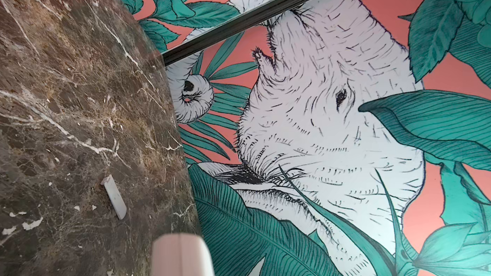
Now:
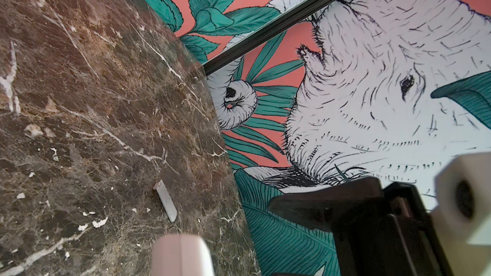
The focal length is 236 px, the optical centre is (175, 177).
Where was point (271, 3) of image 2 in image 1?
[231, 1]
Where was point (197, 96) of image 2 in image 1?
[155, 86]
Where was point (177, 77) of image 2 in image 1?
[134, 64]
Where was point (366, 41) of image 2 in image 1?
[311, 53]
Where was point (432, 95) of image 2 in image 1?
[359, 109]
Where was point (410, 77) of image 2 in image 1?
[344, 91]
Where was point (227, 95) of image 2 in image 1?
[185, 88]
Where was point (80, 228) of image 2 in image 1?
[5, 232]
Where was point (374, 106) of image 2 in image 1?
[314, 113]
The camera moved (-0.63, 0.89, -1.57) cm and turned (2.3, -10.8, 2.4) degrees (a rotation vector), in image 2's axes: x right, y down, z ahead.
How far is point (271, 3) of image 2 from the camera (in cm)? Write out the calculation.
Match in image 1: (231, 1)
Lens distortion: small, but non-square pixels can throw off triangulation
Depth by eye ≈ 69.1 cm
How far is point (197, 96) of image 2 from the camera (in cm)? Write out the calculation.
Match in image 1: (155, 86)
Lens distortion: small, but non-square pixels can throw off triangulation
Depth by eye ≈ 66.2 cm
